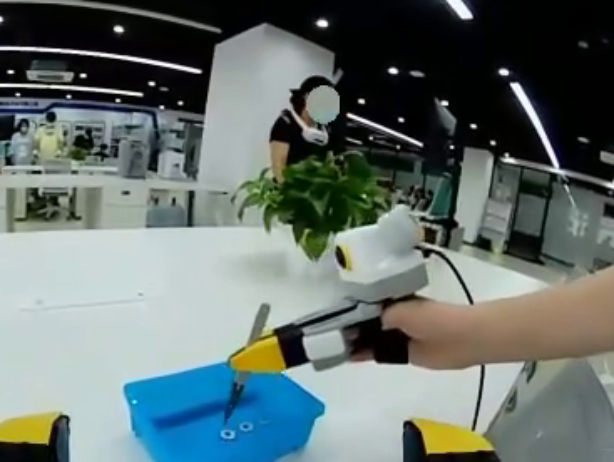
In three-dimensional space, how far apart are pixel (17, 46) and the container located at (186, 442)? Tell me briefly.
Straight line: 536 cm.
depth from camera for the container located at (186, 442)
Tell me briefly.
Roughly 29 cm from the viewpoint.
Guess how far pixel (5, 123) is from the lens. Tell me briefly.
Pixel (5, 123) sits about 369 cm away.
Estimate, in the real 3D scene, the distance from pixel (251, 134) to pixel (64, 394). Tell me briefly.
~312 cm
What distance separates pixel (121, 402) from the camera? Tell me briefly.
32 cm, roughly.
